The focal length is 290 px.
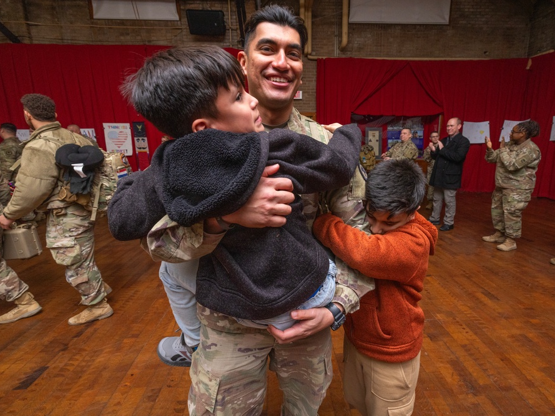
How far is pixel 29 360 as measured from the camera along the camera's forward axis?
6.69 ft

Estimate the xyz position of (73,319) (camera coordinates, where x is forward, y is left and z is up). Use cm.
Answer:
(244, 171, -94)

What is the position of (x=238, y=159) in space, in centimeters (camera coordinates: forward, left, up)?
(62, 8, 11)

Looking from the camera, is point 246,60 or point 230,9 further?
point 230,9

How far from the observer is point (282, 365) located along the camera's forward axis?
1003 millimetres

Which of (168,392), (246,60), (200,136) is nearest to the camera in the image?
(200,136)

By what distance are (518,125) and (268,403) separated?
4254 mm

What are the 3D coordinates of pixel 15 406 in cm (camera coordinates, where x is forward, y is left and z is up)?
(168, 150, -114)

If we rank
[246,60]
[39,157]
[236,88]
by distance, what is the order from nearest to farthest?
[236,88]
[246,60]
[39,157]

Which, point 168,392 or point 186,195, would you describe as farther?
point 168,392

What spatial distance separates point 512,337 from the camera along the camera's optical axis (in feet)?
6.85

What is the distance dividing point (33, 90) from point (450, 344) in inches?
337

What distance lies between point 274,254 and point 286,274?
6cm

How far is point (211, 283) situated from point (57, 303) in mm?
2845

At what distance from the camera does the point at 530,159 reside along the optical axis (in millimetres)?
3452

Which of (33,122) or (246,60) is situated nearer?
(246,60)

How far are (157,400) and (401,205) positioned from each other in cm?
176

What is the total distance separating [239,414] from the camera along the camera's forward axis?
935 millimetres

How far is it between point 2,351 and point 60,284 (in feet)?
3.52

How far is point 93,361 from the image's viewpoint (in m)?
2.01

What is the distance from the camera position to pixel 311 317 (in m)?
0.80

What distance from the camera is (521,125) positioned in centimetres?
351

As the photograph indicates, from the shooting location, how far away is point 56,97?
6.41 metres
